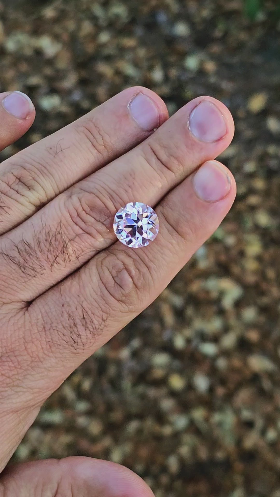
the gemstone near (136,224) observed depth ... 0.167m
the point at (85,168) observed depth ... 0.182m
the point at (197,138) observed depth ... 0.170m
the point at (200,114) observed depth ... 0.168m
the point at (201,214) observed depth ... 0.169m
